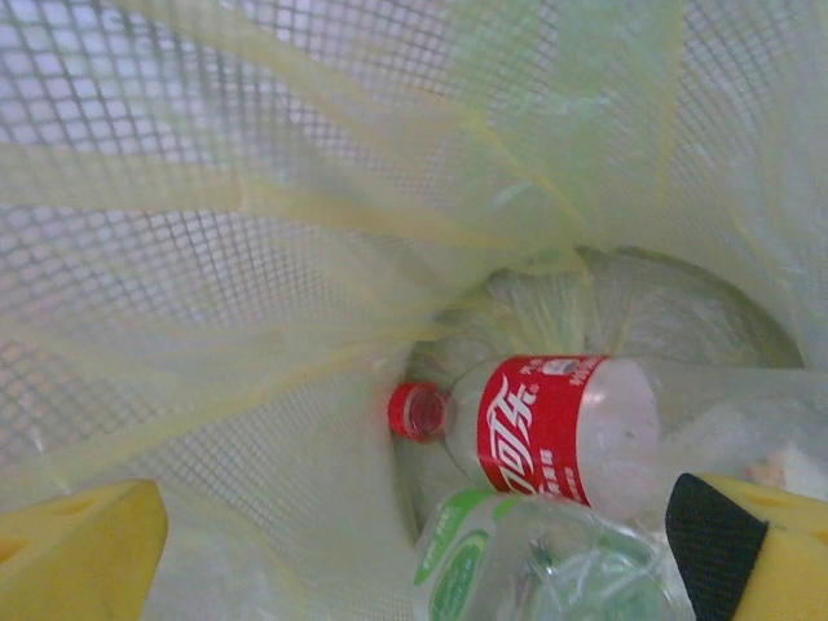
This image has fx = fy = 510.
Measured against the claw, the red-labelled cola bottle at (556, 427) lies right.
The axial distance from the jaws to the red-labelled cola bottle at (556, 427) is 0.073 m.
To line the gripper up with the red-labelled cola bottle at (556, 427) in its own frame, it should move 0.050 m to the right and 0.041 m down.
